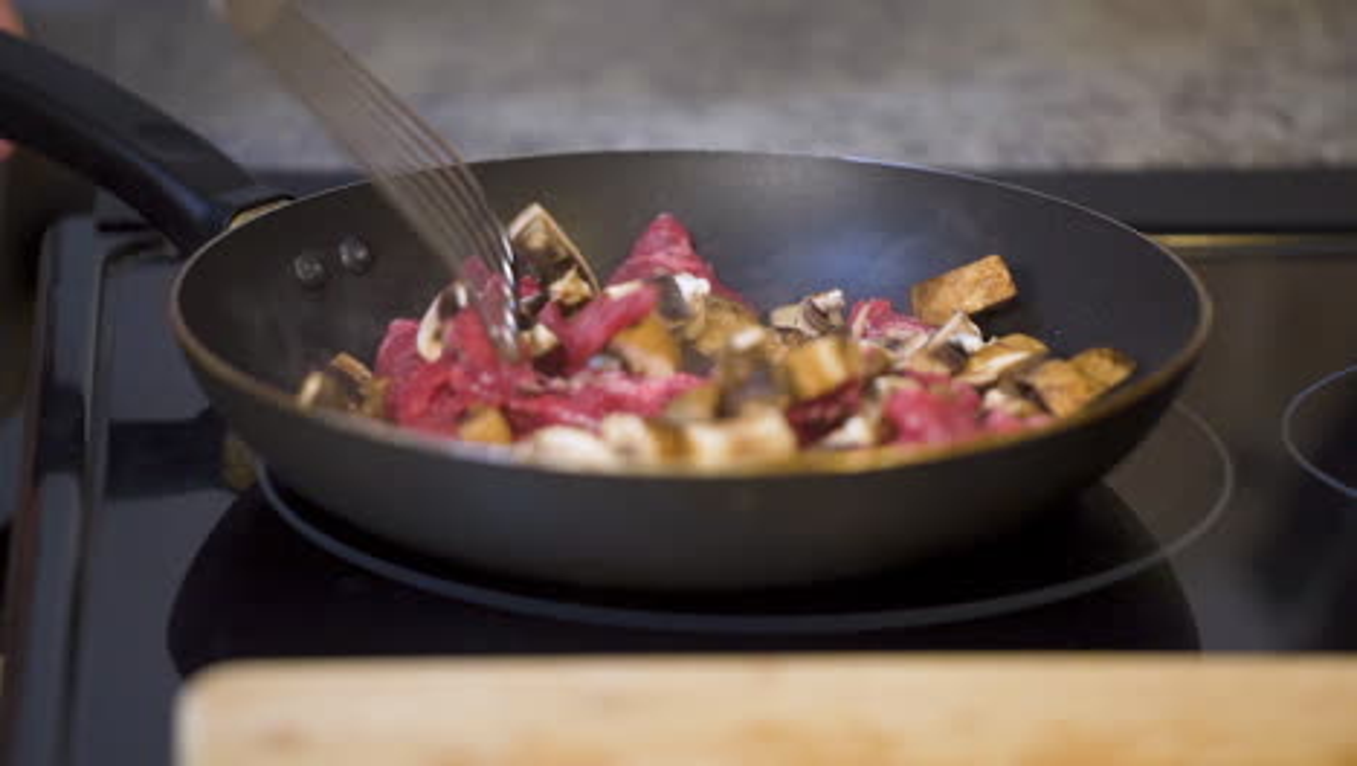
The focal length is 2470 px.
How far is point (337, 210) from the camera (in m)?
0.793
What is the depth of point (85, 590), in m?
0.672
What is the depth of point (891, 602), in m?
0.664
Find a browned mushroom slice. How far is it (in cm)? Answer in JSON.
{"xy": [740, 439], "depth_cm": 63.4}
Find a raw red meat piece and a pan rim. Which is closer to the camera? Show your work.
Raw red meat piece: pixel (595, 401), depth ~ 70.1 cm
Pan rim: pixel (682, 471), depth ~ 59.5 cm
Comparison: 59.5 < 70.1
Closer to the camera: pan rim
